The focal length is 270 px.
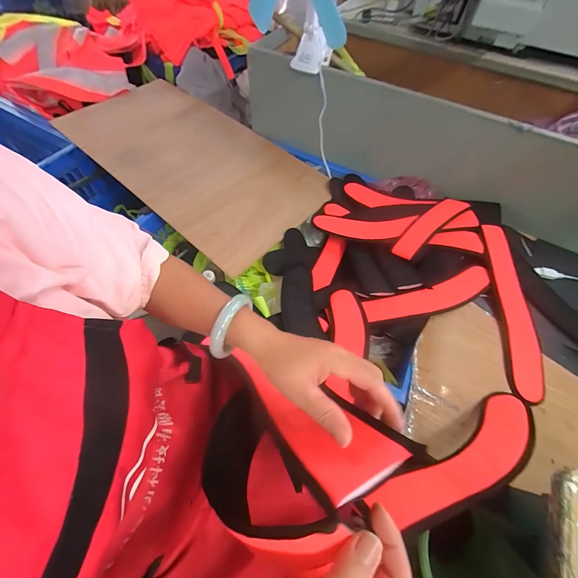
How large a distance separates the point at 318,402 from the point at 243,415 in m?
0.201

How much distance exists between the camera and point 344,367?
0.777ft

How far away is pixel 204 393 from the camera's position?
1.398 feet

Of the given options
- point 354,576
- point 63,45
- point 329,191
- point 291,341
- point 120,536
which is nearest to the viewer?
point 354,576

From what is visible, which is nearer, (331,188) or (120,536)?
(120,536)

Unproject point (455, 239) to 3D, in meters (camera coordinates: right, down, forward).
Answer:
(0.432, -0.128, 0.696)

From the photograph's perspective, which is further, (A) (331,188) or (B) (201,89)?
(B) (201,89)

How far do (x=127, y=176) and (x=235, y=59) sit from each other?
87.0cm

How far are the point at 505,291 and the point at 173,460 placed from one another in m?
0.775

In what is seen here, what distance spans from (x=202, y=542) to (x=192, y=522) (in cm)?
4.6

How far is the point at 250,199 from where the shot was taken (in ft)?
2.577

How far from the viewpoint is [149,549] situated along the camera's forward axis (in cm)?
31.2

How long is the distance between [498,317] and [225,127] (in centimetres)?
101.2

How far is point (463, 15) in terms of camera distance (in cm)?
86.0

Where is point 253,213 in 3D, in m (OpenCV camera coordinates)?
(-0.100, -0.215, 0.764)

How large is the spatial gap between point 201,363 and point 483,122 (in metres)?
0.841

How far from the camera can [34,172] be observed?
21.2 cm

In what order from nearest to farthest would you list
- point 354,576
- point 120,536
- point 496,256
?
point 354,576
point 120,536
point 496,256

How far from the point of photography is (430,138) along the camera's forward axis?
75.0cm

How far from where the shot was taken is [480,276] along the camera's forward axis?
665 millimetres

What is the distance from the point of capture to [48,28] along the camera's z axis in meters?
1.058

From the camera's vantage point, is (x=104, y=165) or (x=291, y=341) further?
(x=104, y=165)

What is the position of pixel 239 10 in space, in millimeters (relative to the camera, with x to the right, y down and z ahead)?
(-218, -1236, 1192)
